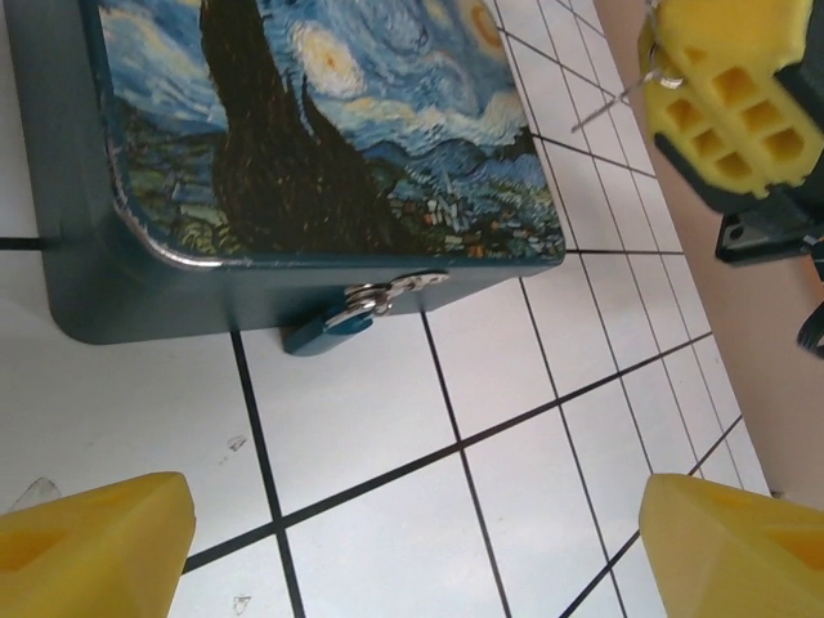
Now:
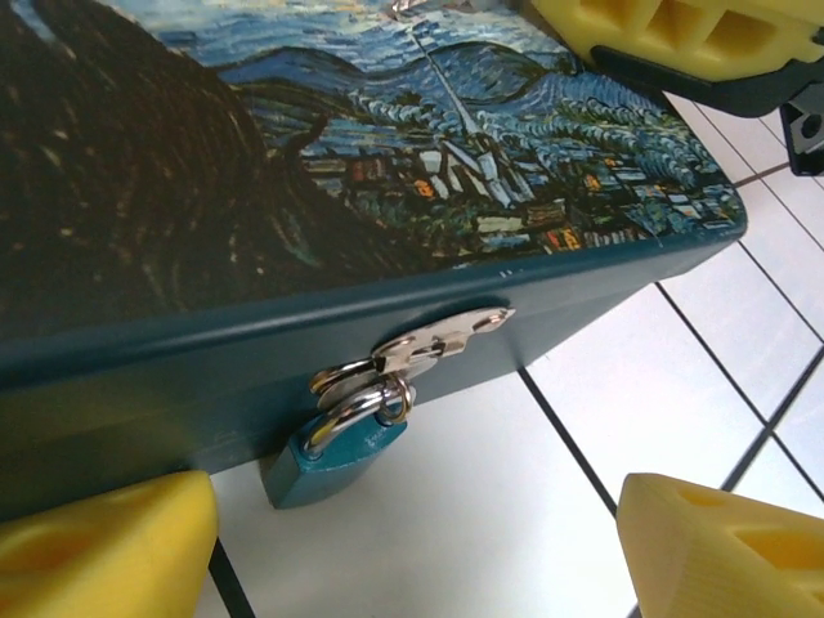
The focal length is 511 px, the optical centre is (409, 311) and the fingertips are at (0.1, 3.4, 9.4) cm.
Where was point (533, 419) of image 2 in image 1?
[420, 340]
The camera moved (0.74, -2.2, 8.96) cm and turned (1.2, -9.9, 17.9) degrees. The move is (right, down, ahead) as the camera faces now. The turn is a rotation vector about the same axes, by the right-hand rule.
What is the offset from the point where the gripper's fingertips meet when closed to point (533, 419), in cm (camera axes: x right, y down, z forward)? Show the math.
Match in image 1: (420, 340)
Lens distortion: small
Without the rotation = (420, 340) rotated by (-1.2, 9.9, -17.9) degrees = (519, 332)
Parallax in y = 332 − 419 = -87 px
Pixels from centre = 332 − 311 = 21 px
Depth = (focal length × move down − pixels from centre × move ahead) / parallax = (511 × (-2.2) − 21 × 8.96) / (-87) = (-1124.2 − 188.16) / (-87) = -1312.36 / (-87) = 15.1 cm
Right of the camera = (x − centre x) × depth / focal length = (533 − 409) × 15.1 / 511 = 3.7 cm
Down from the camera = (y − centre y) × depth / focal length = (419 − 311) × 15.1 / 511 = 3.2 cm
From the fingertips = (right, down, depth) − fingertips = (3.7, 3.2, 15.1) − (0.1, 3.4, 9.4) = (3.6, -0.2, 5.7) cm
Between the fingers? no
